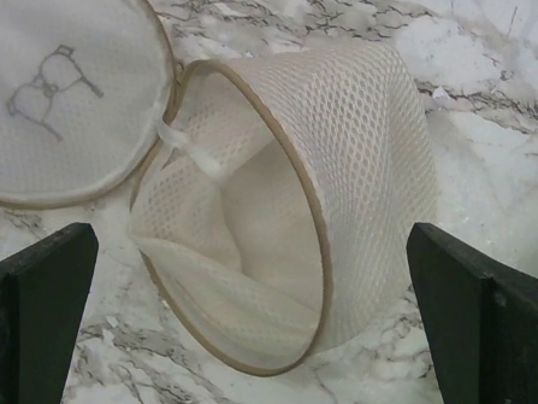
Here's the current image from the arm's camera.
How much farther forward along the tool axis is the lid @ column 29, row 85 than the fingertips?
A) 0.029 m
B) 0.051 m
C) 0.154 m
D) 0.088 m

C

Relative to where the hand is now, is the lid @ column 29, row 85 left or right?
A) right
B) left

B

